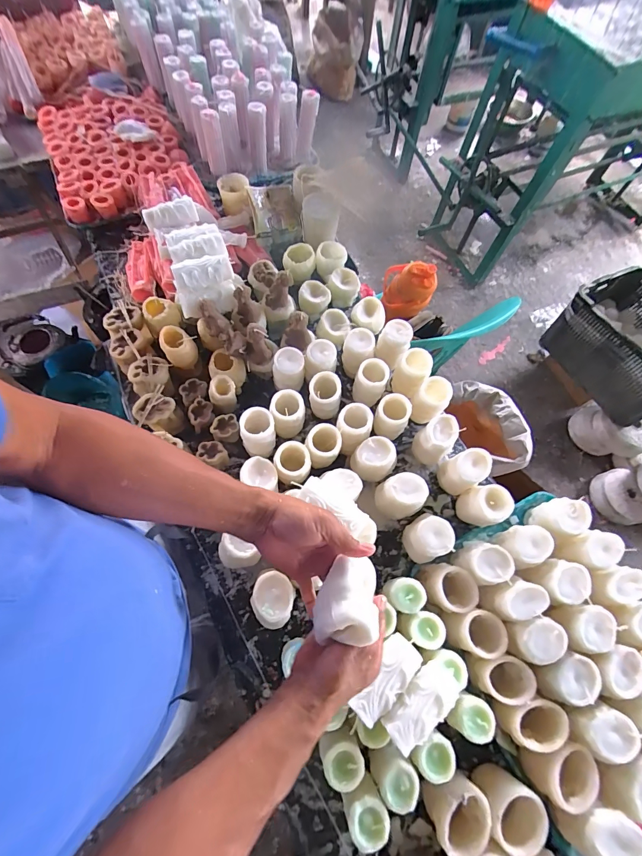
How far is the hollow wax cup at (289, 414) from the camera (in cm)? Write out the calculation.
Edge pixels: (287, 389), (287, 439)
Physical span ~ 9.5 cm
Span in pixels = 439 - 389 = 50 px
Focal length ~ 360 px
Depth = focal length * physical span / span in pixels = 360 * 9.5 / 50 = 68.4 cm
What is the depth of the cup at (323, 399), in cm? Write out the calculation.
Edge pixels: (325, 371), (325, 420)
Physical span ~ 9.7 cm
Span in pixels = 420 - 371 = 49 px
Depth = focal length * physical span / span in pixels = 360 * 9.7 / 49 = 71.3 cm
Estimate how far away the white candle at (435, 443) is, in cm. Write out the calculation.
Edge pixels: (415, 458), (456, 419)
Physical span ~ 10.9 cm
Span in pixels = sqrt((456 - 415)**2 + (458 - 419)**2) = 57 px
Depth = focal length * physical span / span in pixels = 360 * 10.9 / 57 = 68.8 cm
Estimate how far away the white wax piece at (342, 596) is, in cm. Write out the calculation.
Edge pixels: (346, 556), (346, 645)
Physical span ~ 9.4 cm
Span in pixels = 645 - 556 = 89 px
Depth = focal length * physical span / span in pixels = 360 * 9.4 / 89 = 38.0 cm
